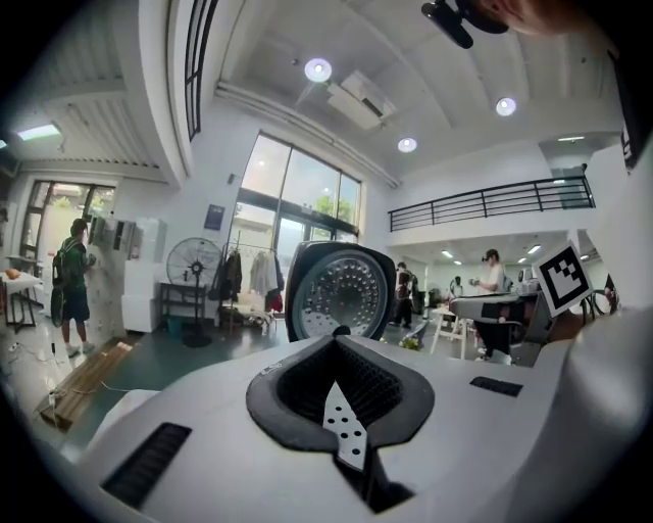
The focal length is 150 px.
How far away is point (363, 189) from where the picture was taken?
4756 mm

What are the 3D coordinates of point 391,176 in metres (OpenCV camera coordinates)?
(2.058, -2.923, 4.794)

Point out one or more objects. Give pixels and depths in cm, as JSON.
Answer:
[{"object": "lid", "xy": [339, 294], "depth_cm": 30.2}]

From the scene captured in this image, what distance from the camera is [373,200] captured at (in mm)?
4841

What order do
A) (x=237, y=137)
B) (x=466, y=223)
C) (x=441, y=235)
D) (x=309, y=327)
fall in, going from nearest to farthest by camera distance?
(x=309, y=327), (x=237, y=137), (x=466, y=223), (x=441, y=235)

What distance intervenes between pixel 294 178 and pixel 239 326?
347.4 cm

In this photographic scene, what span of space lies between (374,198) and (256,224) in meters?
3.779

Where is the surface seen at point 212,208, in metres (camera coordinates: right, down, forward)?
(-2.123, -0.921, 2.292)

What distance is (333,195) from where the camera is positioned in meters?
4.258

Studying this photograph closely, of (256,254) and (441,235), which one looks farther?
(441,235)

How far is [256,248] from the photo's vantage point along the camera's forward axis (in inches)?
114.72

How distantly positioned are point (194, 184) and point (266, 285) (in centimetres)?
228.7

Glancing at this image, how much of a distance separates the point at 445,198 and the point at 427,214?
712 millimetres

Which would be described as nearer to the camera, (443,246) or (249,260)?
(249,260)

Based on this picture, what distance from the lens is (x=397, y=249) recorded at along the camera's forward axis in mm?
5417

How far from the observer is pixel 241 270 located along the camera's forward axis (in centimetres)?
237.5

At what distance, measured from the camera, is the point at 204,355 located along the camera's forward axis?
134.1cm

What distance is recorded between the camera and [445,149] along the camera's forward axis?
11.710 feet
